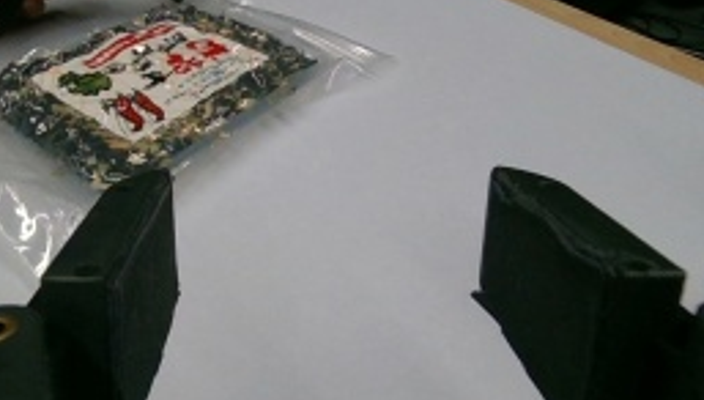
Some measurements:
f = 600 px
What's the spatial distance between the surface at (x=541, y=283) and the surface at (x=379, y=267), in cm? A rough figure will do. approximately 20cm
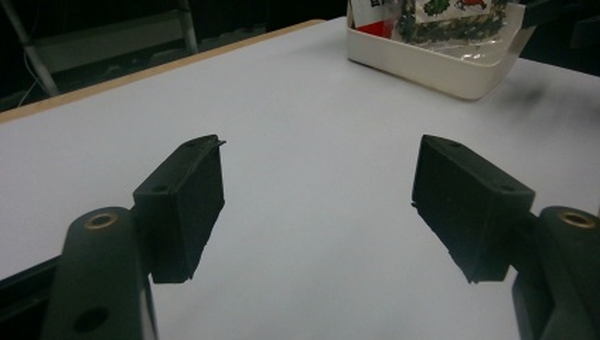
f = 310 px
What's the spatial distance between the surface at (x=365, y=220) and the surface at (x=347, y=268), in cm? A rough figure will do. approximately 5cm
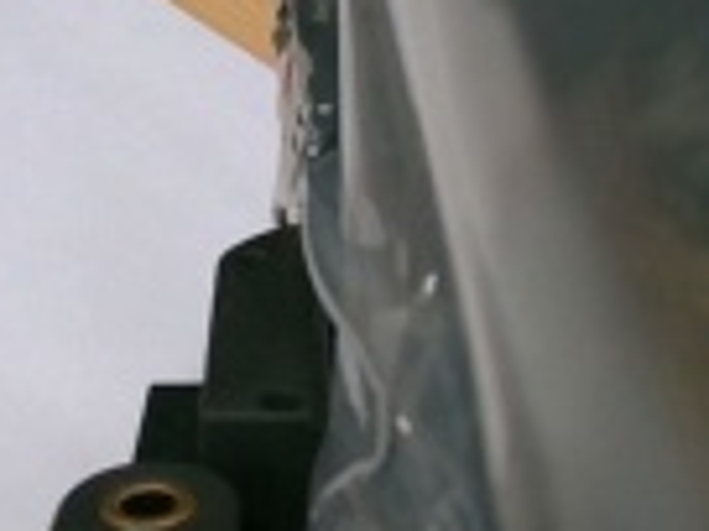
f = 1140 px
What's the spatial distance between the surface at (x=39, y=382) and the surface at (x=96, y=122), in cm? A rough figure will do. approximately 15cm
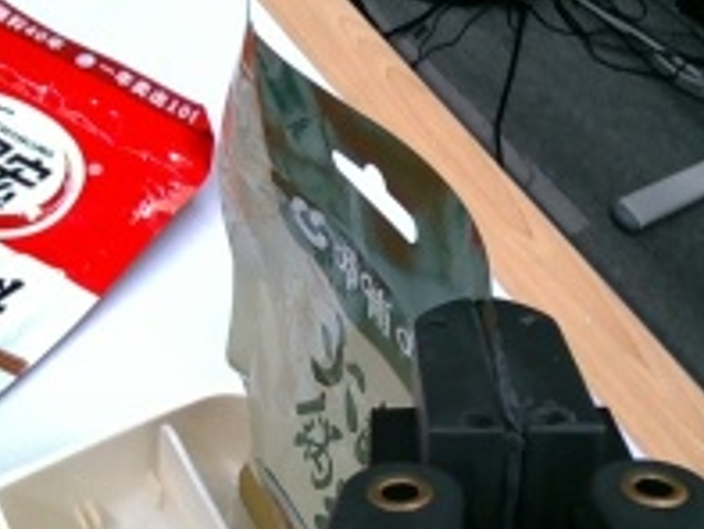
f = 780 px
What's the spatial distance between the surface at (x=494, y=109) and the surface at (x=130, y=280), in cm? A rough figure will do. approximately 134cm
